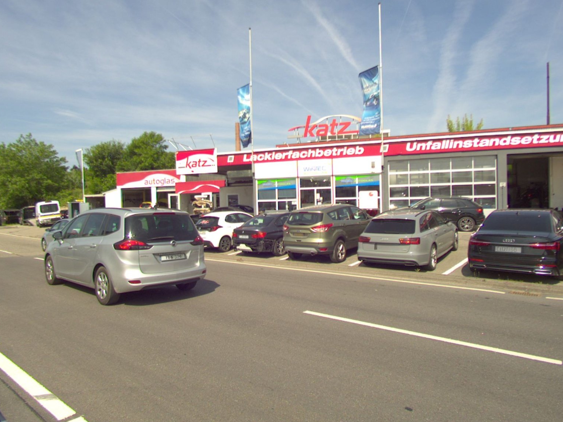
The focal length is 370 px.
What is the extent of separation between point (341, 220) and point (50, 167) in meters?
54.5

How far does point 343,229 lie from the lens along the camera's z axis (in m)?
11.3

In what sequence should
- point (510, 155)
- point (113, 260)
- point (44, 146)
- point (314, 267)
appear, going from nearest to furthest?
point (113, 260)
point (314, 267)
point (510, 155)
point (44, 146)

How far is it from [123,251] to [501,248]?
757cm

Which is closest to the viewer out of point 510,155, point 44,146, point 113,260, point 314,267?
point 113,260

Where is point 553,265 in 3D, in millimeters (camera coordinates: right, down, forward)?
(5348, 1037, 7560)

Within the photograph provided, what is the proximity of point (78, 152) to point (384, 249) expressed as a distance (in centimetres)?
3898

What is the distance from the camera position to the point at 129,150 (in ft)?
156

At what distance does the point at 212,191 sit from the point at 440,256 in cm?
2456

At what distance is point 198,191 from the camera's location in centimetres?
3255

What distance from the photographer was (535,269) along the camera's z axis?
7705 millimetres

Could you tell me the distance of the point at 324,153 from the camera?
21487 millimetres

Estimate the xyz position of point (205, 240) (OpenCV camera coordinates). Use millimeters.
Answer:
(-1146, 423, 5471)

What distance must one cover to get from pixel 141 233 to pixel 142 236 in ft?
0.41

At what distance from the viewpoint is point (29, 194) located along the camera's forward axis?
52.0 m

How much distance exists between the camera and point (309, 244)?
1078 cm

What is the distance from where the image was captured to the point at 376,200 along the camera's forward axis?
20442mm

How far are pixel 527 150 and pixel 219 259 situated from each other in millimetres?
18982

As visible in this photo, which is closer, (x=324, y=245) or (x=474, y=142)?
(x=324, y=245)

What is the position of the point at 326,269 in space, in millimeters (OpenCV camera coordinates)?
(1184, 1533, 9987)

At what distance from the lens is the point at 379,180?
20.9 m

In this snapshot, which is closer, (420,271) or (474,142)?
(420,271)
